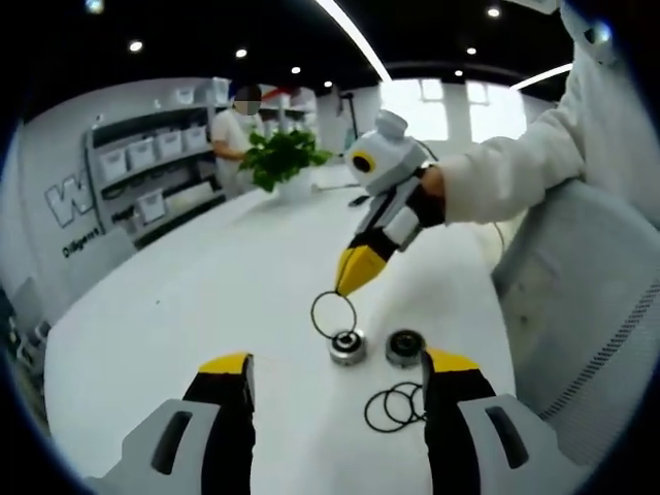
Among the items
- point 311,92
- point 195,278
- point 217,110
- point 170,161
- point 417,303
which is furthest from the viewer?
point 311,92

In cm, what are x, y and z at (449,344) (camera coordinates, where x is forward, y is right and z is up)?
(20.3, 12.7, -10.2)

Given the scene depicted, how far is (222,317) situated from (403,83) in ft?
17.417

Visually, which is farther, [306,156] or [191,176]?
[191,176]

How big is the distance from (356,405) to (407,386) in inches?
2.07

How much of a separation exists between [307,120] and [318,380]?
15.316 feet

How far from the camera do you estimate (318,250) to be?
0.448 m

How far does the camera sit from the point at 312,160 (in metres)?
0.770

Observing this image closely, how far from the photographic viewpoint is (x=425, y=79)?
3.346 metres

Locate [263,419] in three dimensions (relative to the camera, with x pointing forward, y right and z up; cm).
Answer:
(15.6, -6.7, -15.8)

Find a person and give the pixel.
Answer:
(231, 129)

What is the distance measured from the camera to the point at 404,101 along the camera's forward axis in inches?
147.76

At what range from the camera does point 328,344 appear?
0.213 metres

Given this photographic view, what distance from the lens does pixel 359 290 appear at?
1.036 ft

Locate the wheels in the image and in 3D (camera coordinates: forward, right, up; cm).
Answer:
(348, 345), at (21.0, 1.4, -9.5)

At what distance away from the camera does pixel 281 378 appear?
199 mm

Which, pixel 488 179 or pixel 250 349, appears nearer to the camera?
pixel 488 179

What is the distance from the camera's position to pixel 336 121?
13.895ft

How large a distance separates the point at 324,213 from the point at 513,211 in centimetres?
52.3
